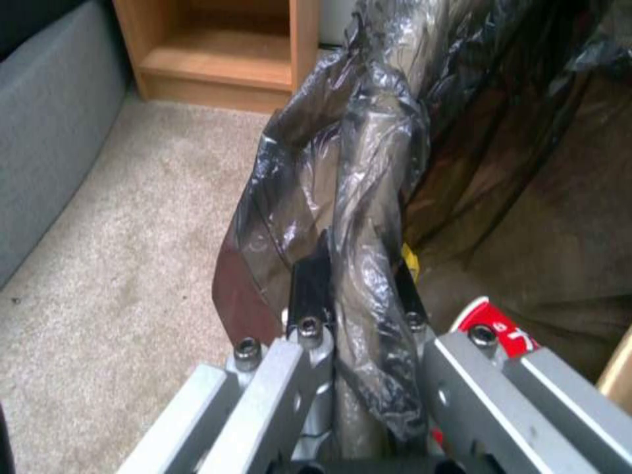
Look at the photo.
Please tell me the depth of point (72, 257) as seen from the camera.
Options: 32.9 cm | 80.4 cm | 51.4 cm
51.4 cm
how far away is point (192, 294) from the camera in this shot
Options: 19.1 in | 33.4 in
19.1 in
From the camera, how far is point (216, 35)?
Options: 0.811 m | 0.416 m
0.811 m
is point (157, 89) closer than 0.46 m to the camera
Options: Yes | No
No
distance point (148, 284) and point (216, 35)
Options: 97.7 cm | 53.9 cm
53.9 cm
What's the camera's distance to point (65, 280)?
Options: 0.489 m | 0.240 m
0.489 m
